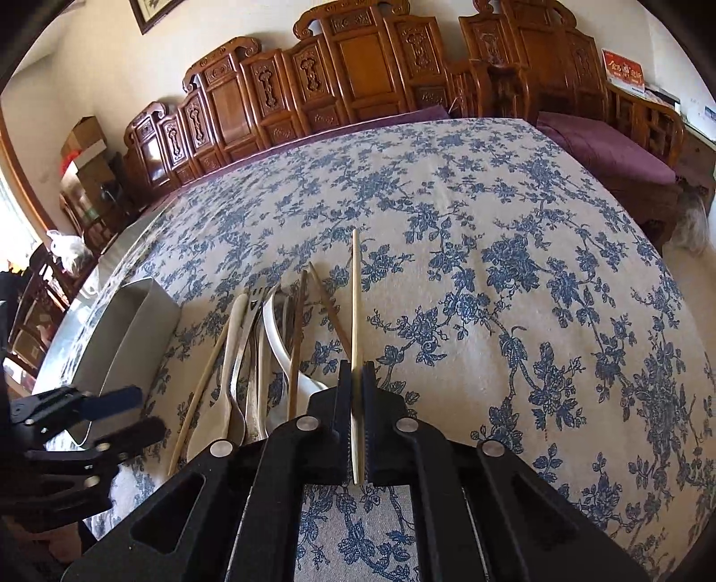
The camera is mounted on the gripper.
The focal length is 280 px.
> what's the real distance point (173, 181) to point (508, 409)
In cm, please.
Best guess: 193.2 centimetres.
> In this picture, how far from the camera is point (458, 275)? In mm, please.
It's 208 millimetres away.
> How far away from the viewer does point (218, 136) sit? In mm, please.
Around 1148 millimetres.
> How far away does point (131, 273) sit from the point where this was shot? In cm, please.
Estimated at 42.8 centimetres.
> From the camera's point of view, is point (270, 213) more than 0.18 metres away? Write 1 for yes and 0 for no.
1
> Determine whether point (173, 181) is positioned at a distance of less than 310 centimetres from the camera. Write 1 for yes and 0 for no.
1
